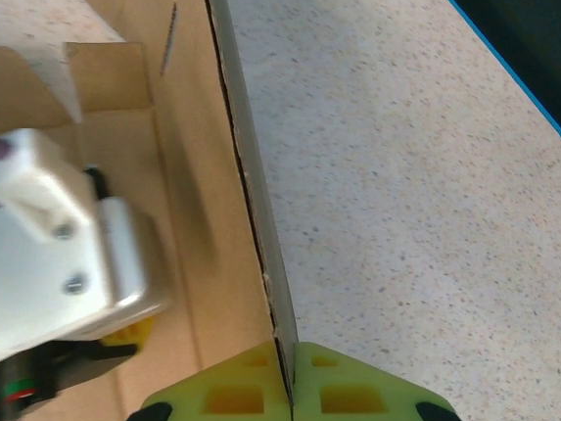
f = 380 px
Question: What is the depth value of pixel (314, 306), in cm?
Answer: Close to 28.1 centimetres.

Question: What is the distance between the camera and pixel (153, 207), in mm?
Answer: Close to 254 millimetres.

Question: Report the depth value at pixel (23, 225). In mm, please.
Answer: Approximately 133 millimetres.

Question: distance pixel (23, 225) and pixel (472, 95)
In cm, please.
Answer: Looks like 36.2 centimetres.

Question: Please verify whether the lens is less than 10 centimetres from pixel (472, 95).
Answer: no

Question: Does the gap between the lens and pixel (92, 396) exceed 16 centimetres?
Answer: yes

